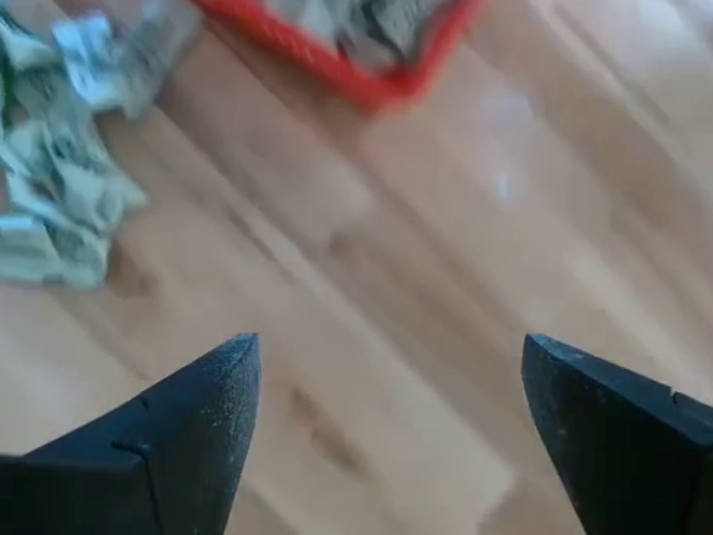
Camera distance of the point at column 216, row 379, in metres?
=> I'd say 0.081 metres.
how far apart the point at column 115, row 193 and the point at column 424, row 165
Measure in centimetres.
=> It comes to 14.3 centimetres.
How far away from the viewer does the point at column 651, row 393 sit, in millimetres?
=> Roughly 76 millimetres from the viewpoint.
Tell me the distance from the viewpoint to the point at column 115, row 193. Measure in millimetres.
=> Estimated at 213 millimetres.
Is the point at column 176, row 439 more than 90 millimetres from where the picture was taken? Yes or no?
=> no
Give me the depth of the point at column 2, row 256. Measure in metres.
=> Roughly 0.216 metres.
